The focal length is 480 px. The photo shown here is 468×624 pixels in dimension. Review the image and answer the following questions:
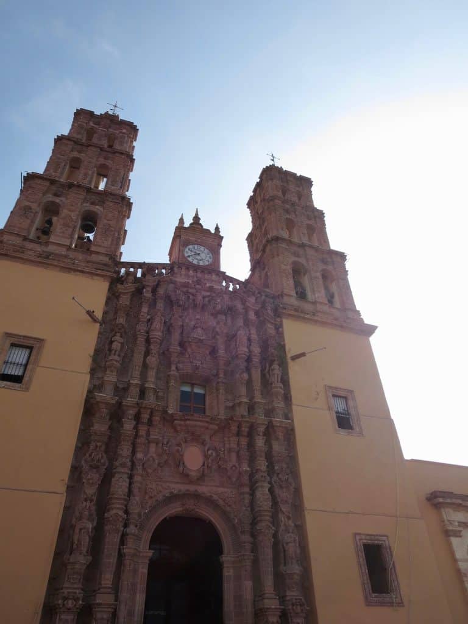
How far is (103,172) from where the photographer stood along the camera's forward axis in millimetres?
22391

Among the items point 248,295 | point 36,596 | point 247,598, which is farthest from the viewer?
point 248,295

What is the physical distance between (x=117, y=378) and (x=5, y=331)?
11.2 feet

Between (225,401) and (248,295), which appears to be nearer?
(225,401)

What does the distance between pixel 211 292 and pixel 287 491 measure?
24.5 feet

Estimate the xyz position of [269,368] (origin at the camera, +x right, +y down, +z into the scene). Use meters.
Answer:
(1.20, 1.90, 16.11)

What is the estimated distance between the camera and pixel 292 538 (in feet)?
41.1

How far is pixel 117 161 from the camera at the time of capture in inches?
870

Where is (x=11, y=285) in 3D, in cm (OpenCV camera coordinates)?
(-686, -82, 1473)

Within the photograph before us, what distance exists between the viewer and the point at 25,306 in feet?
47.0

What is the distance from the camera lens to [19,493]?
10.9 m

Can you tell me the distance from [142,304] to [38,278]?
3407 millimetres

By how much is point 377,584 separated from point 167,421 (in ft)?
23.7

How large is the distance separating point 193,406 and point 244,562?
4.73 m

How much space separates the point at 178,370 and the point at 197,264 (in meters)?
5.85

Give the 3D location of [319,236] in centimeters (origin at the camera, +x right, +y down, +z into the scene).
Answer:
(421, -370, 2348)

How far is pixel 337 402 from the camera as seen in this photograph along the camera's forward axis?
16.3 meters

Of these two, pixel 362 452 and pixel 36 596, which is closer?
pixel 36 596

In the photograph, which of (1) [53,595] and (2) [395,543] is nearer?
(1) [53,595]

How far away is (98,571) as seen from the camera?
1094 centimetres

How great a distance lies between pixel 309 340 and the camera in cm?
1767

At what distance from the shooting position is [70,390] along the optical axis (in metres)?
13.0

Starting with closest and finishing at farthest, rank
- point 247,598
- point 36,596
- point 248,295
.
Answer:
point 36,596 → point 247,598 → point 248,295
